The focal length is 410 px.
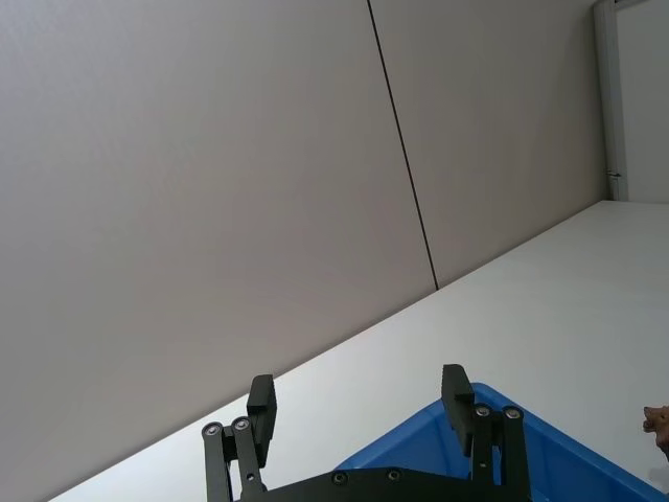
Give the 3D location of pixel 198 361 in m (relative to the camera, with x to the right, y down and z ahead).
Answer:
(-0.168, 0.142, 0.500)

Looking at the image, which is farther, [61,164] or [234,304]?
[234,304]

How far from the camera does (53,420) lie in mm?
436

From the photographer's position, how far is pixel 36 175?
1.316 feet

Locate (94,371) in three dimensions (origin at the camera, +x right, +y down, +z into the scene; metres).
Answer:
(-0.266, 0.139, 0.449)

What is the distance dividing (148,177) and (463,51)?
0.482 metres

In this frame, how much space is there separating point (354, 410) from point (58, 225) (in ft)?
1.198

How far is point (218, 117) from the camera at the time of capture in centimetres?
47.3

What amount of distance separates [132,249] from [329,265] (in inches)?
9.67

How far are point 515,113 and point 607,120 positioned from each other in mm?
222

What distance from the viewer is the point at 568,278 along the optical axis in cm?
58.4

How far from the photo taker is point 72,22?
399 mm

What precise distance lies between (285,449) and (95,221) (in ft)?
1.014

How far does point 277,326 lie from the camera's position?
0.543 m

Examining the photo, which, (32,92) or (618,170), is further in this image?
(618,170)

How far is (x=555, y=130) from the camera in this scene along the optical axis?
2.400 feet

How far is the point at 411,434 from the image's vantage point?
1.007 ft

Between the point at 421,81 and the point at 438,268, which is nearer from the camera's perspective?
the point at 421,81

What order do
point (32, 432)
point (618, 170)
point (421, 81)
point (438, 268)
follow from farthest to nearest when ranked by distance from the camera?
point (618, 170) > point (438, 268) > point (421, 81) > point (32, 432)

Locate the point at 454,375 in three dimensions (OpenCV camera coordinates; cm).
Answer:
(4.9, 5.4, 17.1)

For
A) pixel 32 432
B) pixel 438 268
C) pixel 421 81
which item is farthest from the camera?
pixel 438 268

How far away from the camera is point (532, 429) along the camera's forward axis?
285 millimetres

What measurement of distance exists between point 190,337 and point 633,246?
64.7cm
